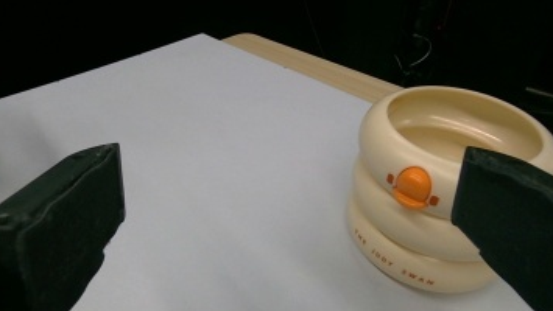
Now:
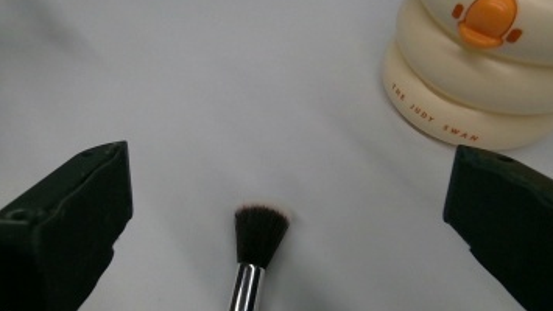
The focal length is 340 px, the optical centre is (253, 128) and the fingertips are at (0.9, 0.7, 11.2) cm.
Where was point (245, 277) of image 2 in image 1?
out of view
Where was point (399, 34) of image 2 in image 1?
[355, 189]
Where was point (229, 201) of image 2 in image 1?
out of view
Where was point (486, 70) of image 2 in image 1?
[423, 224]
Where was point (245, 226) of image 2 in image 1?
out of view
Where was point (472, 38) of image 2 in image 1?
[404, 201]
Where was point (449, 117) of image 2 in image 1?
[405, 262]
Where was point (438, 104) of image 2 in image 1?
[394, 250]
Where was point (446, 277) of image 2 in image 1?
out of view
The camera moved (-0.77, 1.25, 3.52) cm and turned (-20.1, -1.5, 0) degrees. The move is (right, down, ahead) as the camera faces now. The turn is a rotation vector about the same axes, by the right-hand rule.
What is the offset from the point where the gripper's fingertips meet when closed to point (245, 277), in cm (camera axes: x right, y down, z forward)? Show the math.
Match in image 1: out of view, so can't triangulate
Depth by eye ≈ 15.4 cm
Right of the camera = (x − centre x) × depth / focal length = (245 − 253) × 15.4 / 340 = -0.4 cm
Down from the camera = (y − centre y) × depth / focal length = (277 − 128) × 15.4 / 340 = 6.7 cm
From the fingertips = (right, down, depth) − fingertips = (-0.4, 6.7, 15.4) − (0.9, 0.7, 11.2) = (-1.3, 6.0, 4.2) cm
Between the fingers? no
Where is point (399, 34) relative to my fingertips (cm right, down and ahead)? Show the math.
Match in image 1: (355, 189)
Lens distortion: small
With the camera's turn undone = (355, 189) rotated by (20.1, 1.5, 0) degrees = (365, 68)
Parallax in x = 365 − 399 = -34 px
Pixels from centre = 365 − 253 = 112 px
Depth = (focal length × move right − pixels from centre × move ahead) / parallax = (340 × (-0.77) − 112 × 3.52) / (-34) = (-261.8 − 394.24) / (-34) = -656.04 / (-34) = 19.3 cm
Right of the camera = (x − centre x) × depth / focal length = (399 − 253) × 19.3 / 340 = 8.3 cm
Down from the camera = (y − centre y) × depth / focal length = (34 − 128) × 19.3 / 340 = -5.3 cm
From the fingertips = (right, down, depth) − fingertips = (8.3, -5.3, 19.3) − (0.9, 0.7, 11.2) = (7.4, -6.0, 8.1) cm
Between the fingers? no
